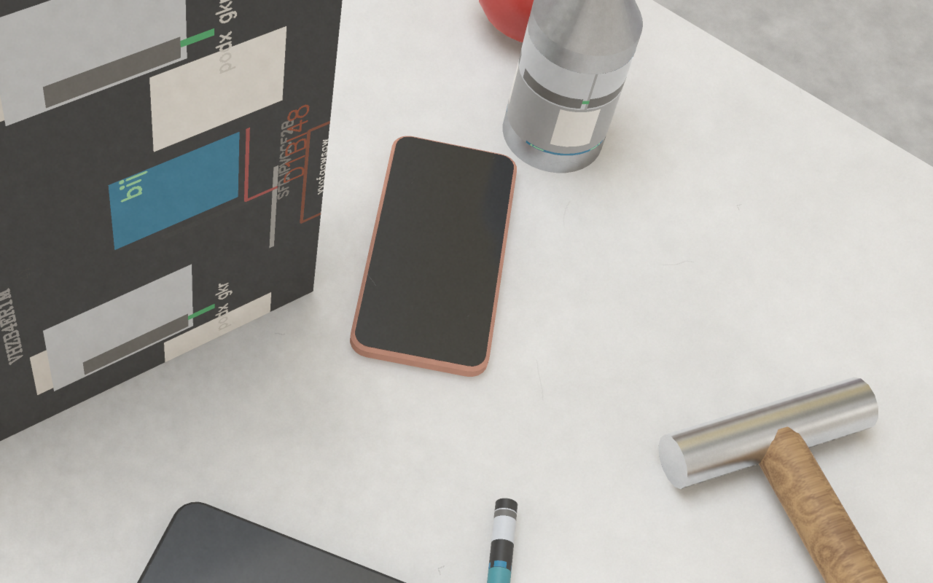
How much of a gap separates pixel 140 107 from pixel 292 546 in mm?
211

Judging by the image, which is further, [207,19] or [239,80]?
[239,80]

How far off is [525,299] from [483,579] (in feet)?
0.523

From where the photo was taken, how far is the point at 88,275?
576 mm

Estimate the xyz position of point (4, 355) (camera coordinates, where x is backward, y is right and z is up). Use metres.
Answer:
(-0.582, -0.195, -0.027)

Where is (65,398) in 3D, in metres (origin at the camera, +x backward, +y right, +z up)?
(-0.637, -0.185, -0.050)

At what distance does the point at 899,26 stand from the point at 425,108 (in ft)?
5.774

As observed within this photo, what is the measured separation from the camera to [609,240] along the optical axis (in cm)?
75.2

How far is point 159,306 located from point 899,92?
1.855 metres

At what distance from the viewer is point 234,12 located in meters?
0.509

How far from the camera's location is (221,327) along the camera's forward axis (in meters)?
0.674

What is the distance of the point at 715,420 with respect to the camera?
2.199ft

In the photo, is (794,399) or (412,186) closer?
(794,399)

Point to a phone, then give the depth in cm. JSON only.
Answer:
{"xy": [436, 258], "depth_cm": 71.7}

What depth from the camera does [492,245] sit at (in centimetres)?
72.8

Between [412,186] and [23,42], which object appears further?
[412,186]

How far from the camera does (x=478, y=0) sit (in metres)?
0.846

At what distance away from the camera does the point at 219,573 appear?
23.66 inches
